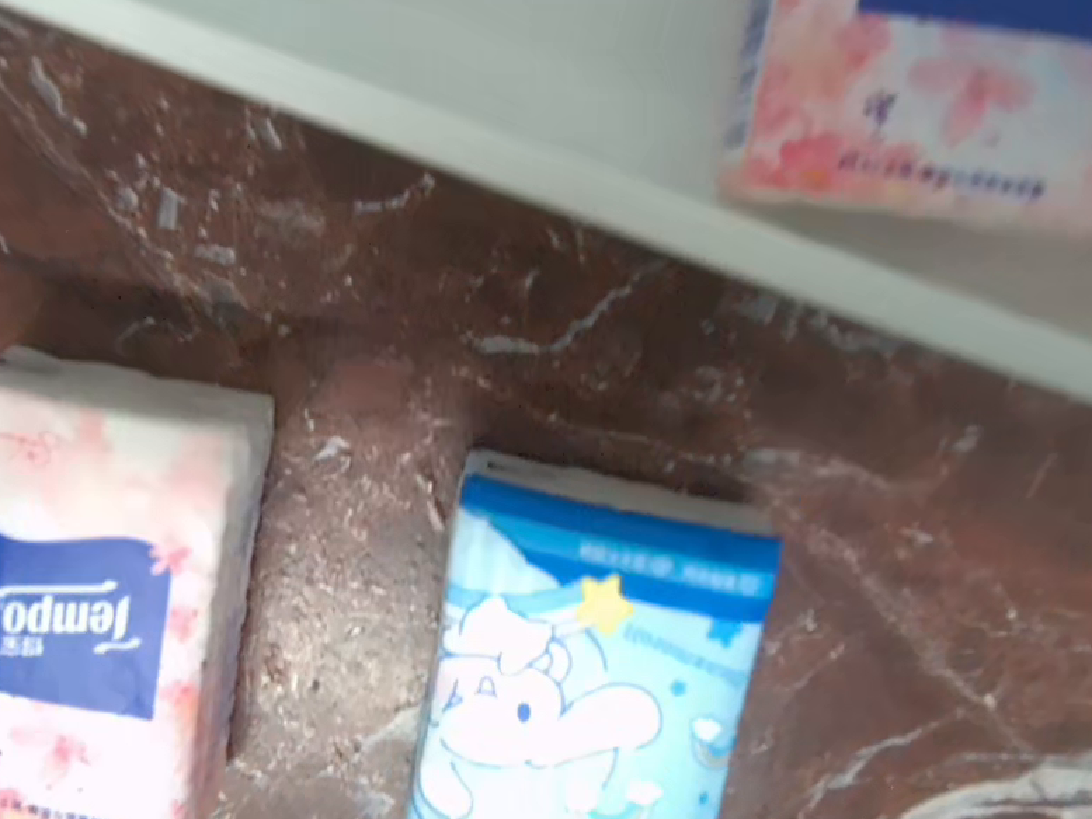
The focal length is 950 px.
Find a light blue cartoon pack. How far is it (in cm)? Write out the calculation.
Location: (612, 588)
Endpoints: (433, 684), (733, 744)
Apparent size = √((733 - 433)² + (744 - 684)²) = 306 px
Real size ≈ 5.0 cm
Depth = focal length · real size / apparent size = 950 · 5.0 / 306 = 15.5 cm
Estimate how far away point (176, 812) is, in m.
0.165
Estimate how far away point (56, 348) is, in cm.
18.5
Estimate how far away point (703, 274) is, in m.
0.173
